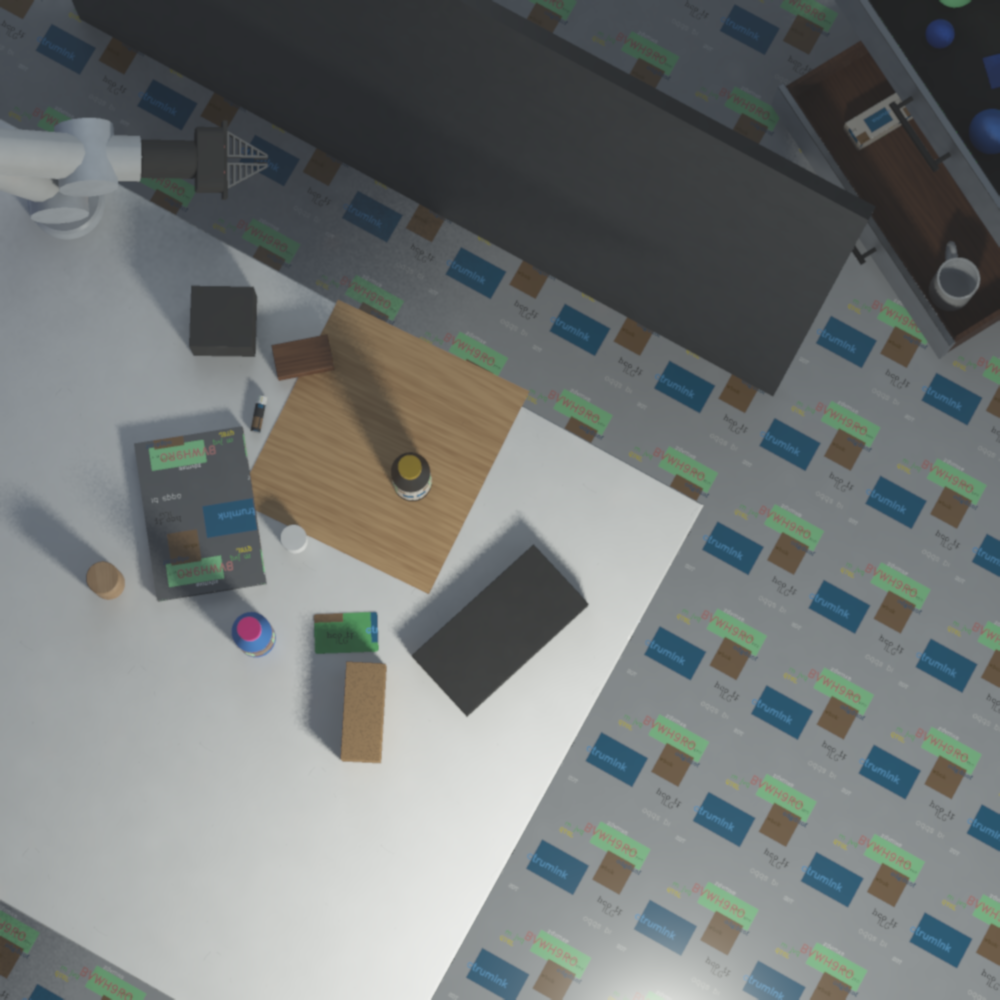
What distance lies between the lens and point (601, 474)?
3.748 meters

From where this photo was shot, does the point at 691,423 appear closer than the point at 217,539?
No

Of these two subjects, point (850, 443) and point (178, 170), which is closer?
point (178, 170)

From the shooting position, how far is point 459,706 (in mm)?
3669

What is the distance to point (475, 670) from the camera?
3.676 m

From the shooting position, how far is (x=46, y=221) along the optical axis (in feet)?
12.211

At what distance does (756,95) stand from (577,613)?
1.311 m

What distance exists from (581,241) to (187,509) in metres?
0.883

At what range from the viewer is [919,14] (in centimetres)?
418.4

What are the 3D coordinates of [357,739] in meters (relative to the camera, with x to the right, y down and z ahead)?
(-0.187, 0.315, 3.642)

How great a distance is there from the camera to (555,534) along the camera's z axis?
373.5 centimetres

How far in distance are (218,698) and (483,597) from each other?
37.9 centimetres

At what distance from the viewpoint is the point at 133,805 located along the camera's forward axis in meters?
3.676

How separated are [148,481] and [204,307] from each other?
24.6cm

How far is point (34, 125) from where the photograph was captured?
4.635 metres

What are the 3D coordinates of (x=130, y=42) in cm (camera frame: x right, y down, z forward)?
(-61.7, -76.4, 462.7)

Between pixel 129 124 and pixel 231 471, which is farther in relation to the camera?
pixel 129 124

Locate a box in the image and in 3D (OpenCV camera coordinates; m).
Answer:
(363,712), at (-0.180, 0.280, 3.648)
